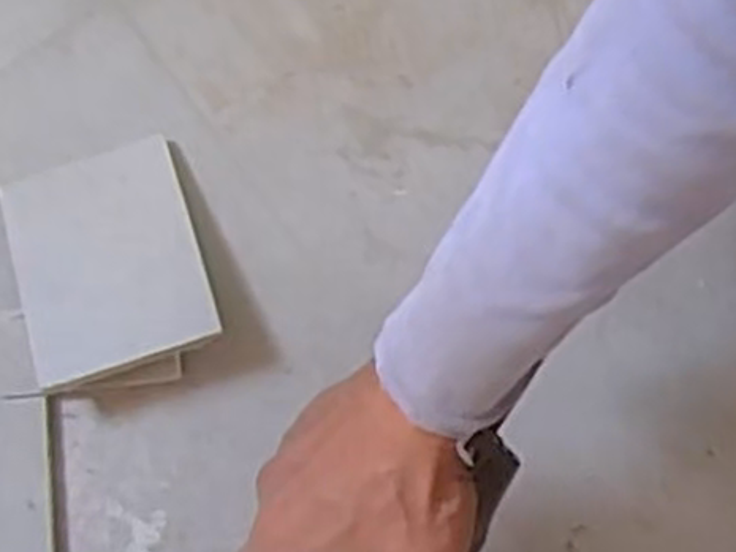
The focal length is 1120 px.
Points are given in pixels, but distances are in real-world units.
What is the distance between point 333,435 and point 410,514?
41mm

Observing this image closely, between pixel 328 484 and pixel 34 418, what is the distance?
220 millimetres

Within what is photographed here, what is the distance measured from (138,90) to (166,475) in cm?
20.8

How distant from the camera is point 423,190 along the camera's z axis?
609 millimetres

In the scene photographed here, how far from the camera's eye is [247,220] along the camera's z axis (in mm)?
603

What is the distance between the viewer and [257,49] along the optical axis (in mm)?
622

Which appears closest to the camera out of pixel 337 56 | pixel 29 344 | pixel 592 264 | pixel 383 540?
pixel 592 264

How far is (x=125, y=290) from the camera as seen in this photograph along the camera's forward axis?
1.882 feet

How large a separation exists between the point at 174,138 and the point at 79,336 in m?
0.121

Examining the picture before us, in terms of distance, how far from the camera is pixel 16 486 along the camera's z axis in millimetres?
570

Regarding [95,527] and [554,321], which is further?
[95,527]

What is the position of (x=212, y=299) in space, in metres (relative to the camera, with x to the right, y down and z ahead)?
(-0.080, 0.012, 0.576)

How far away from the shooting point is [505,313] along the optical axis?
0.377 meters

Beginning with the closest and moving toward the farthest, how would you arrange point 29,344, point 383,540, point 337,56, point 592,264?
point 592,264 → point 383,540 → point 29,344 → point 337,56

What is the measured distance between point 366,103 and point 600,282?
0.278 metres

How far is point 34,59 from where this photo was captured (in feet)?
2.008

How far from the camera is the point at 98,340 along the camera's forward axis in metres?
0.562

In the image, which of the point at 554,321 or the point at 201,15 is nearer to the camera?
the point at 554,321

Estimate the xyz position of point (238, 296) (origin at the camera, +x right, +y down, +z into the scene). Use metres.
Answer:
(-0.069, 0.010, 0.593)

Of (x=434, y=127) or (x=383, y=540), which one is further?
(x=434, y=127)

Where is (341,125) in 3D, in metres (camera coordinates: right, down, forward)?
(-0.015, -0.084, 0.616)

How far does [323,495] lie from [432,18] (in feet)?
1.022

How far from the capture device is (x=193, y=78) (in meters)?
0.616
